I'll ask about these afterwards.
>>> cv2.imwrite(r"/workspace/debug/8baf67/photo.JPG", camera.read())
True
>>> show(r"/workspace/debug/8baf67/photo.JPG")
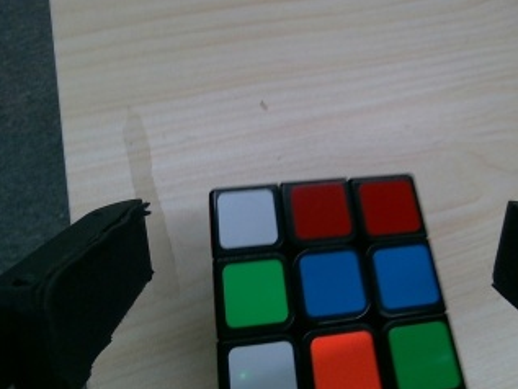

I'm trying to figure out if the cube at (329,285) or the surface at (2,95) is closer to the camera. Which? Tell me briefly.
The cube at (329,285), I think.
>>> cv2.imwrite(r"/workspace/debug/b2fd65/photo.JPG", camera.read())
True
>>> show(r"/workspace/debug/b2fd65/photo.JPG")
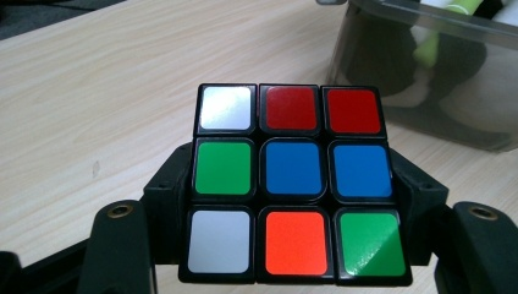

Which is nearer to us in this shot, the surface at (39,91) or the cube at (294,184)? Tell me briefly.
the cube at (294,184)
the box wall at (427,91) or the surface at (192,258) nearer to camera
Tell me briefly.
I'd say the surface at (192,258).
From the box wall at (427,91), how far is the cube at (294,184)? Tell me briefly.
roughly 20.6 cm
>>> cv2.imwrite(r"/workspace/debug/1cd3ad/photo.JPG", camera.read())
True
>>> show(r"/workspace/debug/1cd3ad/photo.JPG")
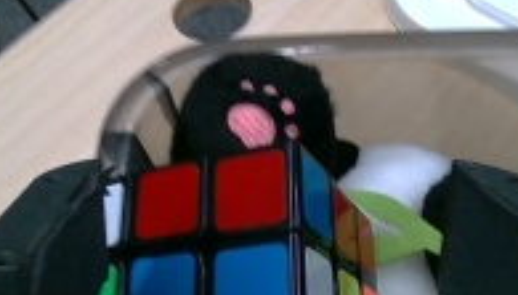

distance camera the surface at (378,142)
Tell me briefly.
Looks like 19.6 cm.
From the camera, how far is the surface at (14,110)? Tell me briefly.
It's roughly 33.4 cm from the lens.
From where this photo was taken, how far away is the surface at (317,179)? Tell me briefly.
The camera is 10.8 cm from the surface at (317,179).
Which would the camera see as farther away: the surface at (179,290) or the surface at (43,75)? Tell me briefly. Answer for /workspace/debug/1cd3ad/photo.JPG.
The surface at (43,75) lies farther out.
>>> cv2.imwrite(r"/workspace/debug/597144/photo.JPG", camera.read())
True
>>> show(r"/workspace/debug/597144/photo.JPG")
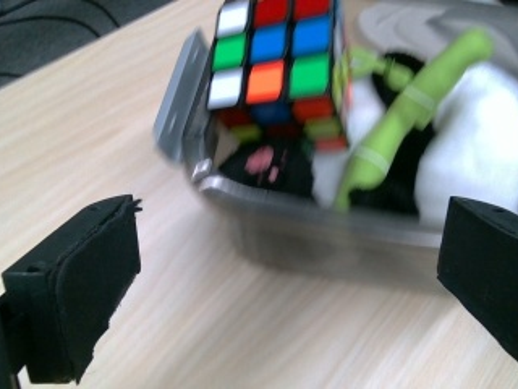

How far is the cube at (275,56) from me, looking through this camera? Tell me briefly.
It's about 15.5 cm away.
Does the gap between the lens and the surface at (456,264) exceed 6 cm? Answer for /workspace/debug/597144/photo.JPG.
yes
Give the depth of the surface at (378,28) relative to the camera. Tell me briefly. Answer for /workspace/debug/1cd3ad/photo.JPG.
35.2 cm, roughly.
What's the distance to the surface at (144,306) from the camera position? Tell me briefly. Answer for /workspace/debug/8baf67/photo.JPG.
Its depth is about 13.9 cm.
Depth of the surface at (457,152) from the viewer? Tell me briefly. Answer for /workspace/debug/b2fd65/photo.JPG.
Roughly 26.5 cm.
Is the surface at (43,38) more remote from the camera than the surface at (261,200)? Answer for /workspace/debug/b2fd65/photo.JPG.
yes
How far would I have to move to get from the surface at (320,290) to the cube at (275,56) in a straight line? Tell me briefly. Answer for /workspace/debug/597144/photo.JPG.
They're about 16.8 cm apart.
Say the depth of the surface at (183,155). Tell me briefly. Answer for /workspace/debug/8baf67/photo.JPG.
16.3 cm or so.
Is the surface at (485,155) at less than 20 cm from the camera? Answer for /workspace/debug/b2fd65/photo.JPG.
no
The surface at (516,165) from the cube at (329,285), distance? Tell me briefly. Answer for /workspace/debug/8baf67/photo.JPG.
Somewhere around 13.4 cm.
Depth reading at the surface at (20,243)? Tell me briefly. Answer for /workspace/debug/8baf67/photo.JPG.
It's 79.7 cm away.
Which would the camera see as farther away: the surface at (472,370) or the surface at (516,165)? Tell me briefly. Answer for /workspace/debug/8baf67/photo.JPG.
I'd go with the surface at (516,165).
